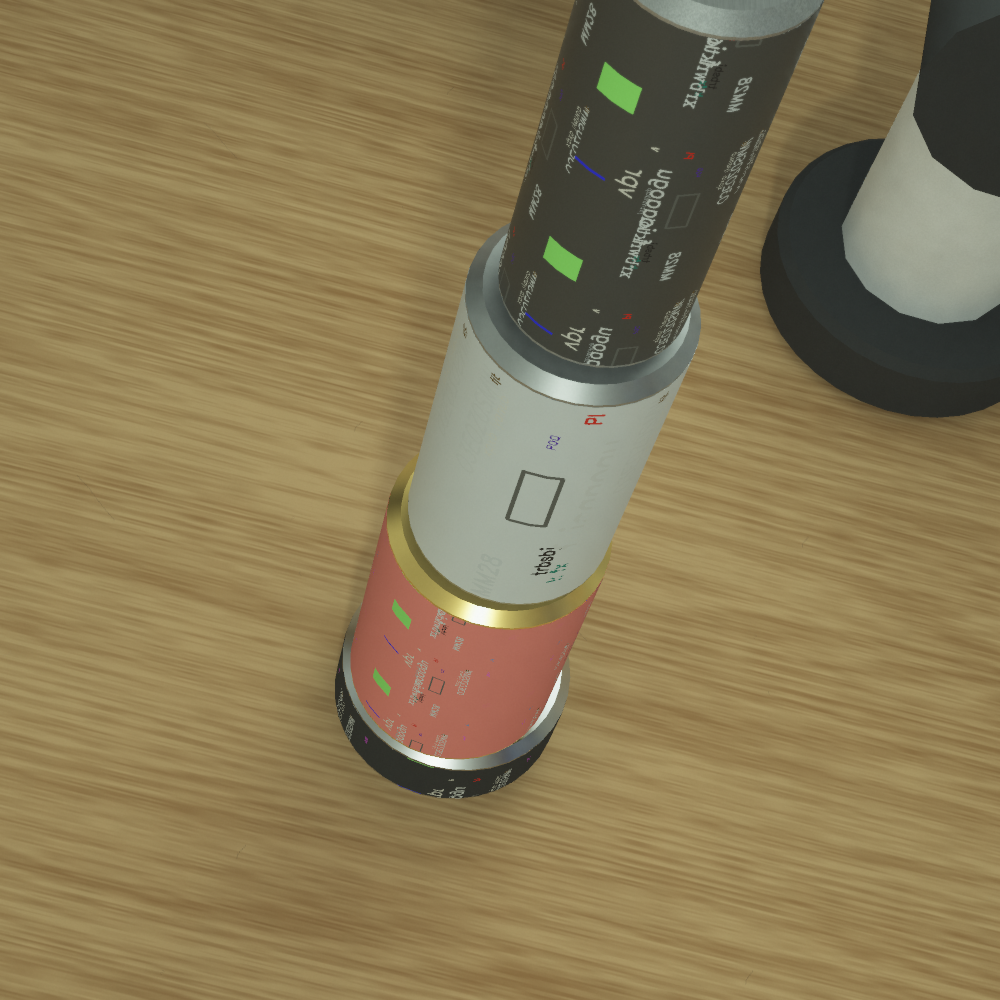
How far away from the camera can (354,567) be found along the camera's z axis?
0.823 metres

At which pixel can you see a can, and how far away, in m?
[531, 450], 0.581 m

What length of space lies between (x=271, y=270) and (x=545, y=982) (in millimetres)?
324

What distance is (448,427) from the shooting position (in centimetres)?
60.4

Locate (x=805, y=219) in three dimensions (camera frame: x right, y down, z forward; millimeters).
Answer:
(132, -121, 910)

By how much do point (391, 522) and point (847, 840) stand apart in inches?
9.62

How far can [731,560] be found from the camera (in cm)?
85.5

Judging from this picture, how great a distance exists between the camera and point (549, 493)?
0.598m

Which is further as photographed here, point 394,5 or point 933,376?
point 394,5

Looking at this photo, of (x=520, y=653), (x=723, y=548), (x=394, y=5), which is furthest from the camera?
(x=394, y=5)

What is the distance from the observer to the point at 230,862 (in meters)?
0.752

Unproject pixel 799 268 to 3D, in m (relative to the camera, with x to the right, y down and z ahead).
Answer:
(0.128, -0.099, 0.895)

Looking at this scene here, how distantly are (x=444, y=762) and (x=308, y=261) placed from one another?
250 millimetres

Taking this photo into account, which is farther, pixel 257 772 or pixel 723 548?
pixel 723 548

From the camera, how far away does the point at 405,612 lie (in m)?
0.677

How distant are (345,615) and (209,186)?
0.701ft

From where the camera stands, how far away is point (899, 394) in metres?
0.893

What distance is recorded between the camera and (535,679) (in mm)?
704
